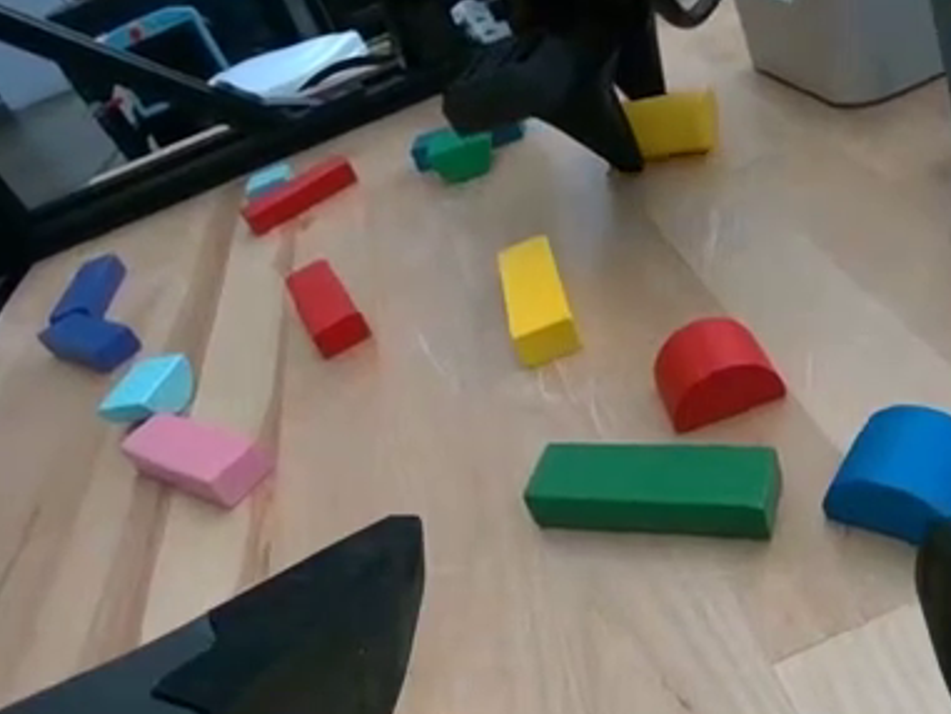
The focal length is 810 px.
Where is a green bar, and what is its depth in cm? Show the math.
Pixel: (697, 490)
Edge pixels: (530, 481), (780, 494)
Size in the image = √((780 - 530)² + (494 - 481)²) = 250 px
Actual size ≈ 7.5 cm
Depth = focal length × actual size / size in the image = 810 × 7.5 / 250 = 24.3 cm
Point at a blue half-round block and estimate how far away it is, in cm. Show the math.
Pixel: (919, 473)
Edge pixels: (896, 538), (933, 411)
Size in the image = √((933 - 896)² + (538 - 411)²) = 132 px
Actual size ≈ 3.5 cm
Depth = focal length × actual size / size in the image = 810 × 3.5 / 132 = 21.5 cm
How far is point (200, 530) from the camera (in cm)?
30.5
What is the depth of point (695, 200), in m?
0.380
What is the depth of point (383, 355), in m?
0.360
